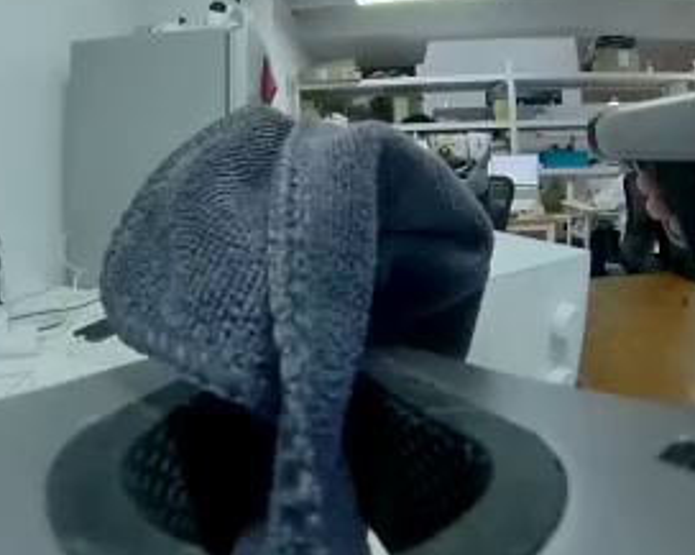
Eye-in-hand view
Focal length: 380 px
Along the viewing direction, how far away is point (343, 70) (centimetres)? 309 centimetres
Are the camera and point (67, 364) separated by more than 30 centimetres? yes
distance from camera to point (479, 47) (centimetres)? 347 centimetres
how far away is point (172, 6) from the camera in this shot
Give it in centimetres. 130 centimetres
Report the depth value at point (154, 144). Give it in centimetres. 90 centimetres
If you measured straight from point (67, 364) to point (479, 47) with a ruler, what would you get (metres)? 4.25 metres
